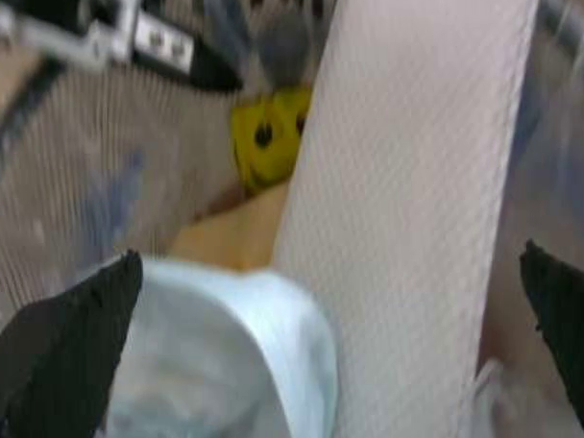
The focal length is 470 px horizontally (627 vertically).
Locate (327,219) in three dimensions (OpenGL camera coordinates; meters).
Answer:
(0.016, 0.000, -0.214)

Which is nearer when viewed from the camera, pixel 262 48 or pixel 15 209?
pixel 15 209

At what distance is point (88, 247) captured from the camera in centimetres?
24.1

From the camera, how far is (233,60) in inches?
10.54

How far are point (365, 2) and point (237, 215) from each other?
0.374ft

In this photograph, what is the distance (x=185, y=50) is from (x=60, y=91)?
0.062m

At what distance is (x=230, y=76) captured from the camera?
0.266 m

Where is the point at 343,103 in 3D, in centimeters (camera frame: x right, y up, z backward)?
(2.4, 4.0, -22.0)

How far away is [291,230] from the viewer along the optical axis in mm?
222

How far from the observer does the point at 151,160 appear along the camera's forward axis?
0.268m

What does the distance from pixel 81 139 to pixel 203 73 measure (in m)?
0.067

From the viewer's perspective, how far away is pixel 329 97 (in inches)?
8.81

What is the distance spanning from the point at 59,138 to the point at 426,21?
0.173 meters

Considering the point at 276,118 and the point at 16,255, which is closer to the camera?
the point at 16,255

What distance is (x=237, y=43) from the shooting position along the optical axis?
0.264 m

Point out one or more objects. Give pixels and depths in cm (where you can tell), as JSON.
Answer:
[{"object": "brown bag", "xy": [234, 235], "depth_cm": 27.1}, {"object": "light-blue scrap", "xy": [249, 375]}]

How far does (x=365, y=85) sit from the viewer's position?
0.217 m
